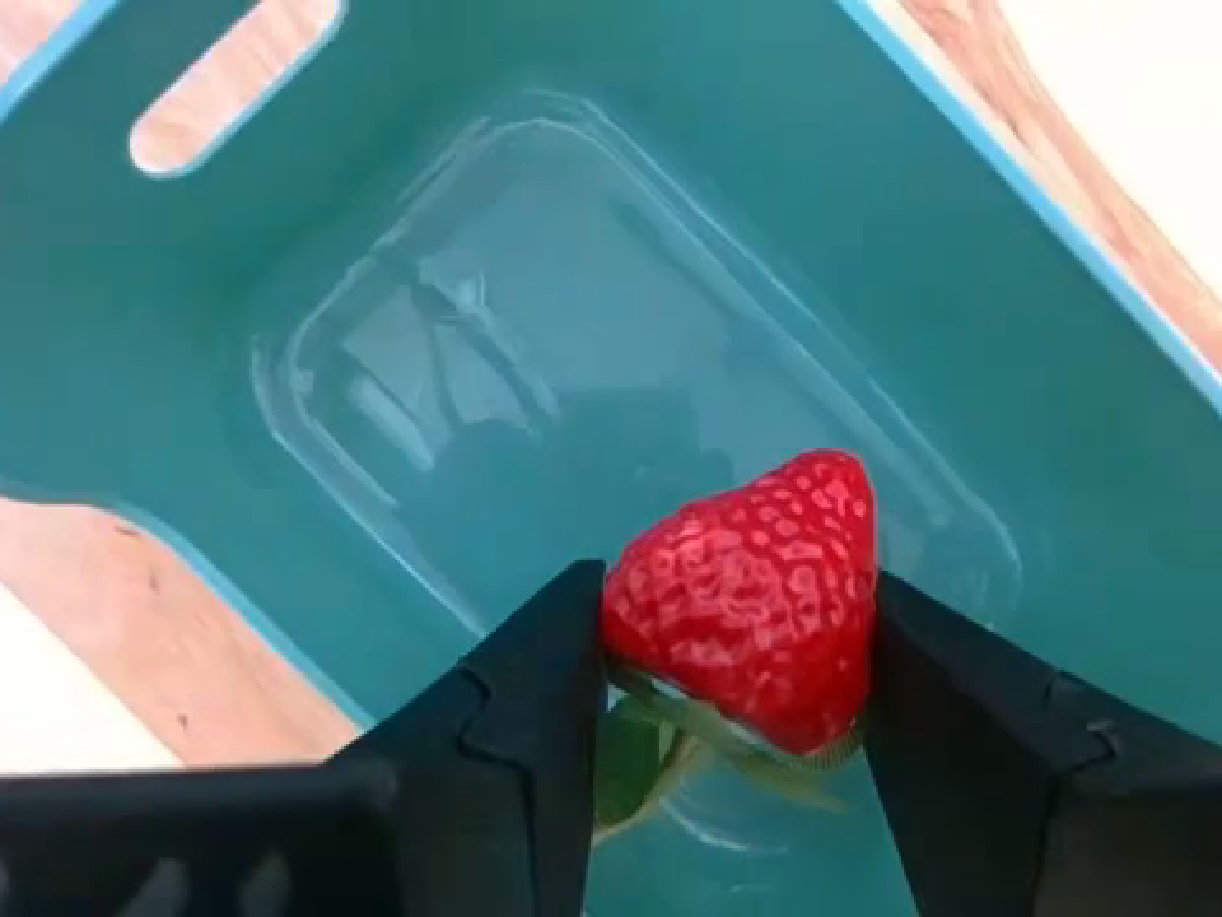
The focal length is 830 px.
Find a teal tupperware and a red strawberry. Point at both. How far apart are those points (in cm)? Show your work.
Teal tupperware: pixel (599, 250), depth ≈ 14.6 cm
Red strawberry: pixel (742, 584), depth ≈ 8.3 cm
Difference across the image ≈ 5.4 cm
Depth difference = 14.6 - 8.3 = 6.3 cm
Distance = sqrt(difference across the image^2 + depth difference^2) = sqrt(5.4^2 + 6.3^2) = 8.3 cm
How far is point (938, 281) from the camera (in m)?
0.118
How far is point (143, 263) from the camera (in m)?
0.113
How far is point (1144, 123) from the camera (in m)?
0.153
